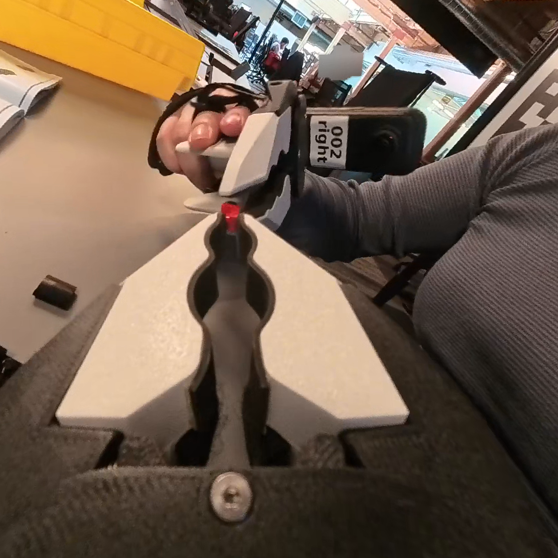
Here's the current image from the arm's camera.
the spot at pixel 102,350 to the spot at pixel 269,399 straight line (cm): 3.6
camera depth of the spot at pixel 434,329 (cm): 35.6
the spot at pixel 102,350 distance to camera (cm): 7.4
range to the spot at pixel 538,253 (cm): 31.2
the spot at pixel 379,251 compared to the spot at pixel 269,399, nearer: spot at pixel 269,399
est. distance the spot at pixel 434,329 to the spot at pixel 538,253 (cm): 10.2
